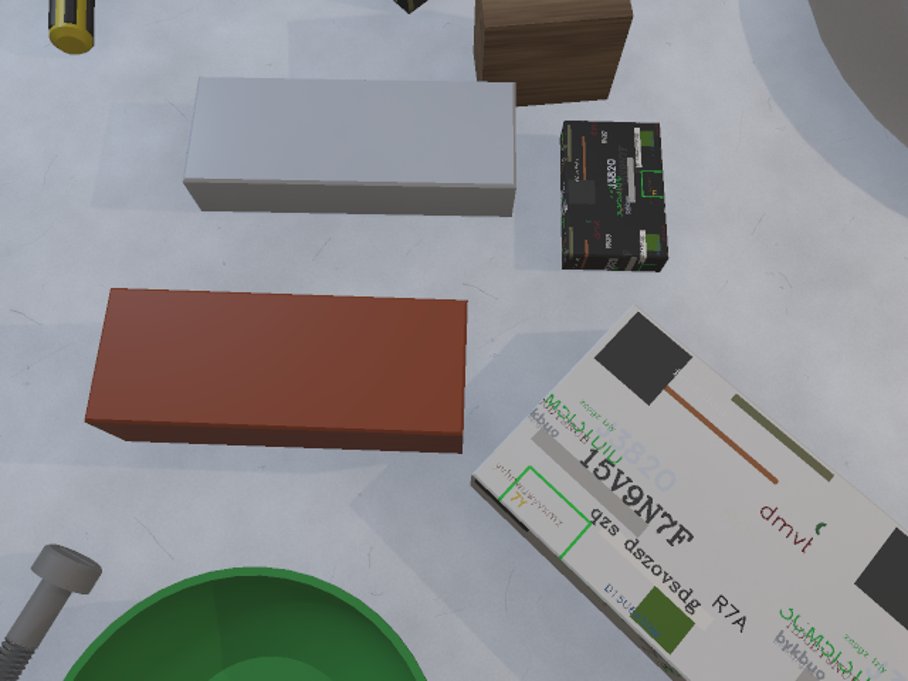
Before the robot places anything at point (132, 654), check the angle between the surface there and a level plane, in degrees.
56

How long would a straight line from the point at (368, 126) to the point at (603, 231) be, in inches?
4.4

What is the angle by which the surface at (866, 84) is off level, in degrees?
18

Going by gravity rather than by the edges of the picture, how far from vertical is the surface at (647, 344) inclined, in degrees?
90

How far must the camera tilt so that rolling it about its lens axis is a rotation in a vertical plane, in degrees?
71

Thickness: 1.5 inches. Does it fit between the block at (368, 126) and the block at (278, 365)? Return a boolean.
True

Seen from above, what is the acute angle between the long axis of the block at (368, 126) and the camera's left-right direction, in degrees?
1

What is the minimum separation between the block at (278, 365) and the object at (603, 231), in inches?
2.0

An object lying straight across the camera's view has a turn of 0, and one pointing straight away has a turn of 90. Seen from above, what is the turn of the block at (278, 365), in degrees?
2

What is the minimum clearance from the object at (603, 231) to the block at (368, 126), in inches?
0.9

